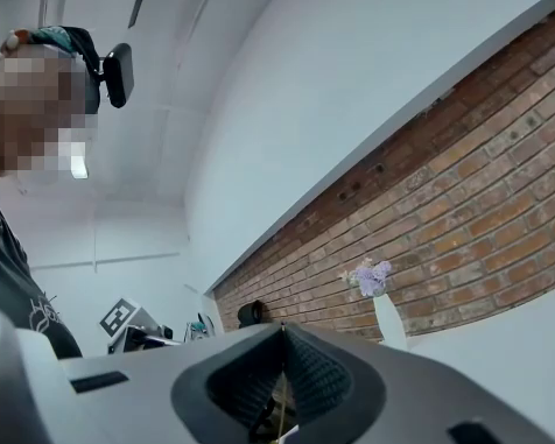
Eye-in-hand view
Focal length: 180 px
**Question:** Report the depth value at the surface at [316, 169]. Measure in cm.
**Answer:** 68.2 cm

**Question:** which is deeper the surface at [189, 106] or the surface at [258, 238]
**Answer:** the surface at [189, 106]

**Question:** Tell me which of the surface at [142, 107] and the surface at [327, 120] sits nearer to the lens.
**Answer:** the surface at [327, 120]

